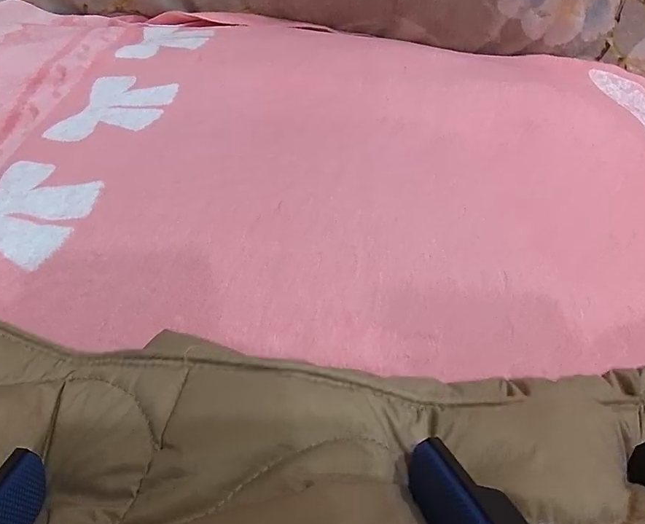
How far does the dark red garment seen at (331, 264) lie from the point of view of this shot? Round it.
I can't answer that: there isn't a dark red garment in the photo.
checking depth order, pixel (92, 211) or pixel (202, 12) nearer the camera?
Pixel (92, 211)
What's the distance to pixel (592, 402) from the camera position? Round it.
12 centimetres
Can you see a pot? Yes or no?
No
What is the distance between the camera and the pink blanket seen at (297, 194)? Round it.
25 centimetres
